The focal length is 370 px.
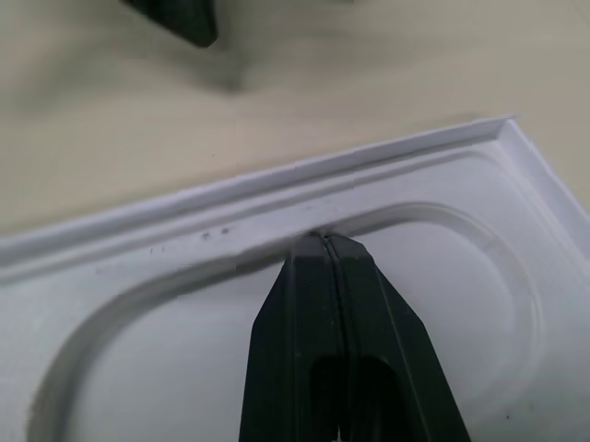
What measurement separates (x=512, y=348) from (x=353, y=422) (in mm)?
62

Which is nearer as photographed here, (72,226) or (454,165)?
(72,226)

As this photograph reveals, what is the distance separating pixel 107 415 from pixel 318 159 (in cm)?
8.1

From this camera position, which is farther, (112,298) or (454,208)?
(454,208)

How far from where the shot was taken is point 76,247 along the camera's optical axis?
0.088 m

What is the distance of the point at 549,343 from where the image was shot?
0.099 meters

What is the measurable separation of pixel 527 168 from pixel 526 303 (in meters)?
0.050

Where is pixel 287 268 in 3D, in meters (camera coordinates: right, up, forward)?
(-0.001, -0.010, 0.076)

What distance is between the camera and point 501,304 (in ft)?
0.343

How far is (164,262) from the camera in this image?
8.9 cm

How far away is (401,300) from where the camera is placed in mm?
69

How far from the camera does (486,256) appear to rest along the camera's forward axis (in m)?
0.111

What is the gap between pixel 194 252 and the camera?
0.091 metres

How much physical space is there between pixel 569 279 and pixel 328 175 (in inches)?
3.16

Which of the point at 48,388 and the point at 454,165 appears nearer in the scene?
the point at 48,388

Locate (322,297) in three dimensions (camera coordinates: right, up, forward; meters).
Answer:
(0.006, -0.014, 0.068)

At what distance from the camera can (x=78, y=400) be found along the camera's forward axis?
0.076 meters

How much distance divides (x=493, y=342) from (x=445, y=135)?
68mm

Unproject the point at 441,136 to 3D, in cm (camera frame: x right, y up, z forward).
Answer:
(5.1, 2.9, 12.4)

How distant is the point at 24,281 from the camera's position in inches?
3.31

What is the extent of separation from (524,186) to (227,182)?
4.04 inches
